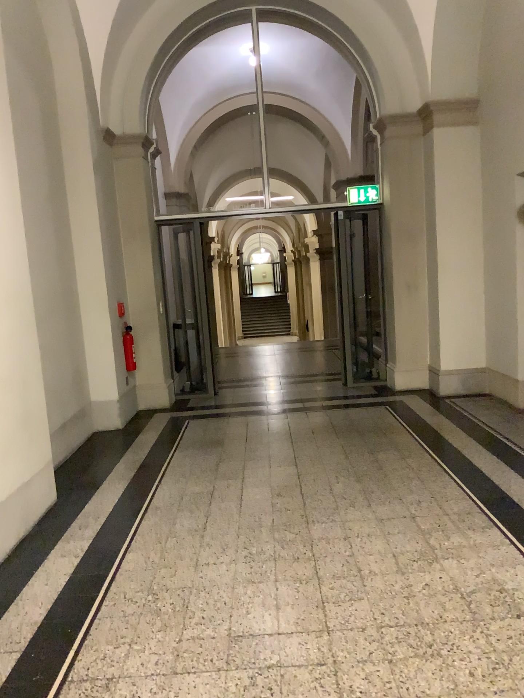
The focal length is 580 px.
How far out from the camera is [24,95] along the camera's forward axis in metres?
3.99

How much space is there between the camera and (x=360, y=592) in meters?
2.62

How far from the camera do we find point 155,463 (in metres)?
4.59

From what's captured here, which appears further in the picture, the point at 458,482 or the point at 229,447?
the point at 229,447

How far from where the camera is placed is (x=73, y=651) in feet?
7.59

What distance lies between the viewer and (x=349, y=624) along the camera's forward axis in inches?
93.7

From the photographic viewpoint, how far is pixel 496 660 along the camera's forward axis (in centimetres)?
211

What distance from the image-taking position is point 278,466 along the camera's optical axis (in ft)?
14.3

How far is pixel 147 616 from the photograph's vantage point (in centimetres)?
253

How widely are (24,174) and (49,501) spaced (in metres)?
2.17

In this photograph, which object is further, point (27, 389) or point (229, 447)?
point (229, 447)

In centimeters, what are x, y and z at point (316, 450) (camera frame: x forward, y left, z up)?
(467, -45, -87)

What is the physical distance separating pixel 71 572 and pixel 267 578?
3.34 feet

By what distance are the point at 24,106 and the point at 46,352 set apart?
6.03ft

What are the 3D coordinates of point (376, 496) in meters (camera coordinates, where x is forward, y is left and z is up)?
(3.65, -0.73, -0.97)

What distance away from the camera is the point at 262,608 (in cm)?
254

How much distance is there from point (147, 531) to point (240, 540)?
571 millimetres

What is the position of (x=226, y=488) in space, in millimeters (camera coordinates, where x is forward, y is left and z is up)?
(3971, 234, -1004)

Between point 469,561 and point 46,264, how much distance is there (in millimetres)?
3911

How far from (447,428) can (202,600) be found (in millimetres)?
2990
